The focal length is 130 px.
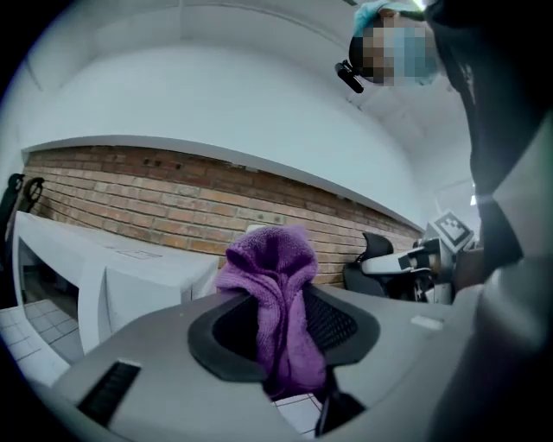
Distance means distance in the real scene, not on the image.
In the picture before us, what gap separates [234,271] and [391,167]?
173.2cm

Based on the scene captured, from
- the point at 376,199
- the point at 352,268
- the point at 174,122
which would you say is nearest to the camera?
the point at 174,122

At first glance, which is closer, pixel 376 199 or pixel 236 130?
pixel 236 130

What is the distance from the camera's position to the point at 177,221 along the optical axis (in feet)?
1.592

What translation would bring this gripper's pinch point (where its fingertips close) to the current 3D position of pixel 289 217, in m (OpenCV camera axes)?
(0.044, -0.073, 0.571)

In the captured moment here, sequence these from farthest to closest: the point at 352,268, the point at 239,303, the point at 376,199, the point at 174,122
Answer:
the point at 376,199
the point at 352,268
the point at 174,122
the point at 239,303

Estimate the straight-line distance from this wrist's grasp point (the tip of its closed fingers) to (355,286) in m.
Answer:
0.691

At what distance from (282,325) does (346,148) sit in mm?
1029

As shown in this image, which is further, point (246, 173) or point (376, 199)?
point (376, 199)

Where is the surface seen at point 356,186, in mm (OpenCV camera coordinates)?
(487, -220, 740)

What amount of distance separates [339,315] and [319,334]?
3.5cm

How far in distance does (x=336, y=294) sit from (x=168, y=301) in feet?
0.446

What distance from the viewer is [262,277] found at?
92 millimetres

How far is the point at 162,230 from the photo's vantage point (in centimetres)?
45.3

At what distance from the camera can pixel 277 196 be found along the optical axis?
0.680 meters

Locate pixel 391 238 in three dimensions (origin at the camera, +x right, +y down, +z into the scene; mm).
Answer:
(1109, 176, 1047)

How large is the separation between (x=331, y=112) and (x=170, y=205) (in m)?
1.284

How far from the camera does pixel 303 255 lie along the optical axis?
0.103 metres

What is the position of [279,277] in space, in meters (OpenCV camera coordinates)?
(0.000, 0.044, 0.097)

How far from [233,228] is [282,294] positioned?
52.1 cm

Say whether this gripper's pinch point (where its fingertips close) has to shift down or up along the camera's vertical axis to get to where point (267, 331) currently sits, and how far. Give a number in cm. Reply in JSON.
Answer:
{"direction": "down", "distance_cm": 3.3}

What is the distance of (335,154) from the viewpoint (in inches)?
28.63

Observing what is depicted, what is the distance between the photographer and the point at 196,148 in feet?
1.550

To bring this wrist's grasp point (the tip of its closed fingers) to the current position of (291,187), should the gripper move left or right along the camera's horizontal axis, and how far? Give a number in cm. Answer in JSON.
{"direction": "right", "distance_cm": 6.3}

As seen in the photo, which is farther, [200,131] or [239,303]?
[200,131]

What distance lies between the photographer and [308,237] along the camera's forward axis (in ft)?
2.298

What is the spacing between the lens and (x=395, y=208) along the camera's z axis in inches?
36.50
